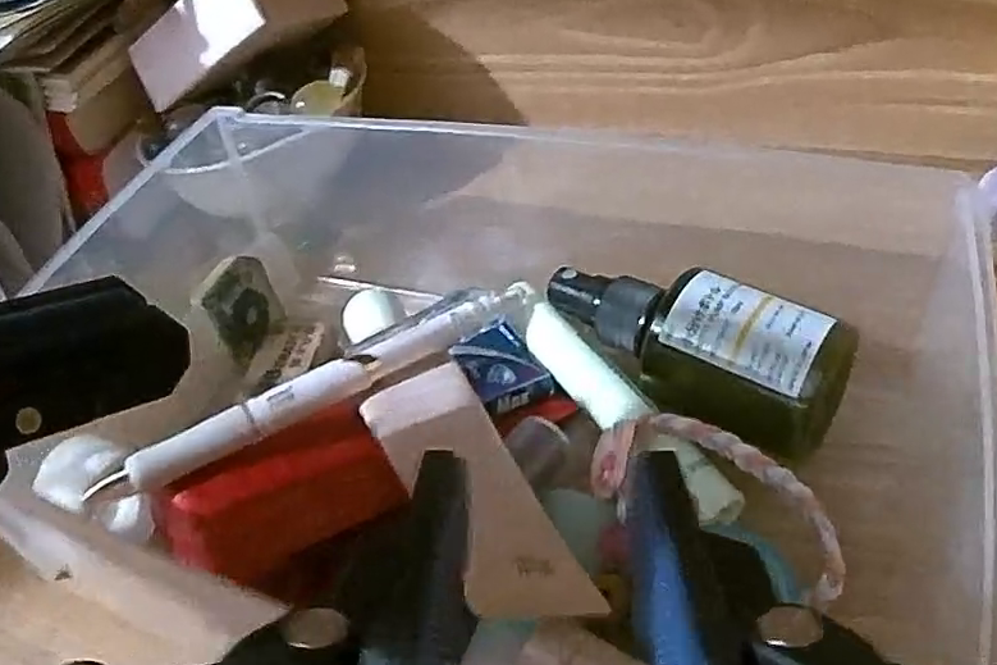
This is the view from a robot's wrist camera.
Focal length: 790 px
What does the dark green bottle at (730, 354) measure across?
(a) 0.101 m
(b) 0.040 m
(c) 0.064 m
(b)

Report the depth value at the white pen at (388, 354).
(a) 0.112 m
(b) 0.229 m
(b)

